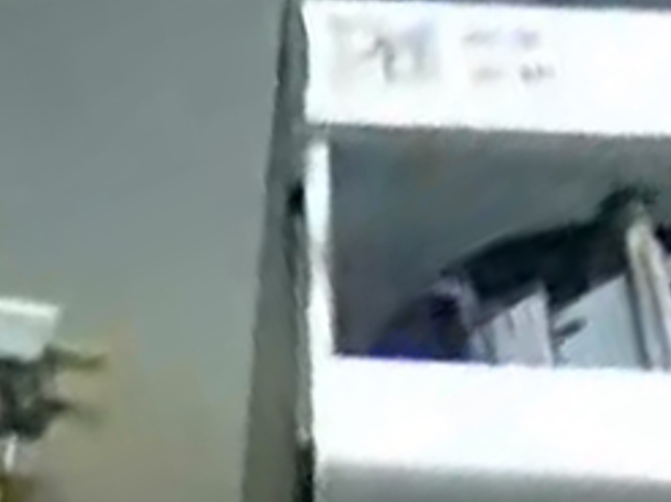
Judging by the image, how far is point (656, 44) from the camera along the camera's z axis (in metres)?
0.384

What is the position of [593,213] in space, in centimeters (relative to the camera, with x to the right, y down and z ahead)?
(4.7, -0.7, 38.8)

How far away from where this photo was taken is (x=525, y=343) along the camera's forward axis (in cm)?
36.9

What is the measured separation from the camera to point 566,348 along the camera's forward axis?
0.371 metres

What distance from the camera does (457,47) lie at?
383mm

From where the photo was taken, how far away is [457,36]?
1.260 ft

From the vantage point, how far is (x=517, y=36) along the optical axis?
1.257 ft

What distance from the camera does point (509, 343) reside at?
37.1 cm

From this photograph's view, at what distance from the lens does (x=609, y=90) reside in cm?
38.0

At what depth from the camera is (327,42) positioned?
38.1 cm
